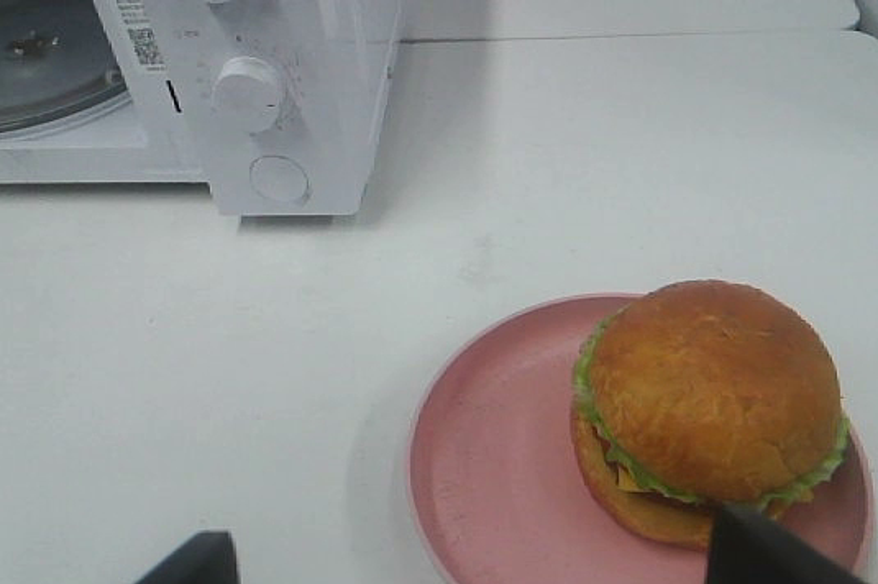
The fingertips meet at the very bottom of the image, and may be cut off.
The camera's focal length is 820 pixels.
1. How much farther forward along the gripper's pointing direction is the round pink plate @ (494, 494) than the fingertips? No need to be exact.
26 cm
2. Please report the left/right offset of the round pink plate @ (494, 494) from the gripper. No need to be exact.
right 2 cm
